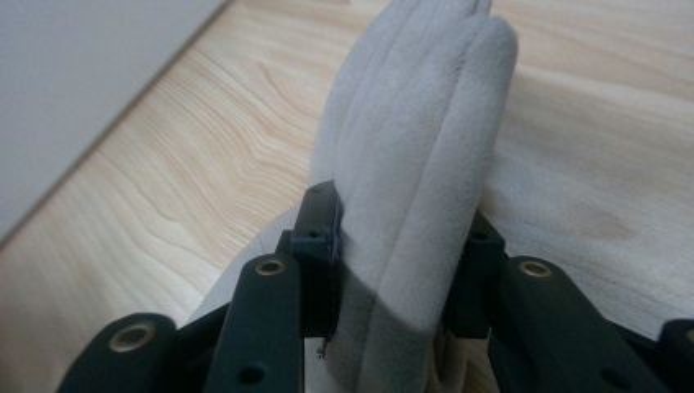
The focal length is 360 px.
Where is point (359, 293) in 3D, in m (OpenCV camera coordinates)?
(0.003, 0.020, 0.075)

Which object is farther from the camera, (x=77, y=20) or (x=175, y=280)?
(x=77, y=20)

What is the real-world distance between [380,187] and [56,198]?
240 mm

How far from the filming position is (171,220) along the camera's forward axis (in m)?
0.18

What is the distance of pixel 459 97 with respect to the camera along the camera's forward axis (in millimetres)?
64

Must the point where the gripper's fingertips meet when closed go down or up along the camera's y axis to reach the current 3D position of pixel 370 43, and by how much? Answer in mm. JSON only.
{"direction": "up", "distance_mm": 50}

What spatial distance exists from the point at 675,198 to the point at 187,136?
0.21 metres

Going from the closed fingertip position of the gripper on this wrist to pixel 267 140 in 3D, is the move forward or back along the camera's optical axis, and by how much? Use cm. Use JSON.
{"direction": "forward", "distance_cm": 6.6}

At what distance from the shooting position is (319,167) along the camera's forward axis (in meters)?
0.12

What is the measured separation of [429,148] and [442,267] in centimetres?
2.3

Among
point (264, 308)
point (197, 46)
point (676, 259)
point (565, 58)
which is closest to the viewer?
point (264, 308)

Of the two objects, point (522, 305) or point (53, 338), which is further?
point (53, 338)

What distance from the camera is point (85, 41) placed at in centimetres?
20.2

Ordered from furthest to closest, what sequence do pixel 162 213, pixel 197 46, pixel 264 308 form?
pixel 197 46
pixel 162 213
pixel 264 308

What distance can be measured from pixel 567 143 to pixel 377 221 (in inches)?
3.60

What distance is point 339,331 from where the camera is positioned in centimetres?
7.7

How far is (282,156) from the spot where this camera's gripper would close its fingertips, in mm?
75

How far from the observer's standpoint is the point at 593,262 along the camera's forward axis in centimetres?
10.6

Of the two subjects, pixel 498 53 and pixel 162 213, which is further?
pixel 162 213

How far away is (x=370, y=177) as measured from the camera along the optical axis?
0.248ft

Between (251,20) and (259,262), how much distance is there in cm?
20.9

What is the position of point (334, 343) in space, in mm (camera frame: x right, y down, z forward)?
(-3, 32, 77)

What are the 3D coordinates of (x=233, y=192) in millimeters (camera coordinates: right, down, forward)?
(-54, -2, 171)

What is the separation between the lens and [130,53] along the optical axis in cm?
22.0

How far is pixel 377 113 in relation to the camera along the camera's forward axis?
86 mm

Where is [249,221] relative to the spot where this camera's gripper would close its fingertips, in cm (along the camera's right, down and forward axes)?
(-5.2, 0.5, 4.8)

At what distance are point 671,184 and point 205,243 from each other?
0.18 metres
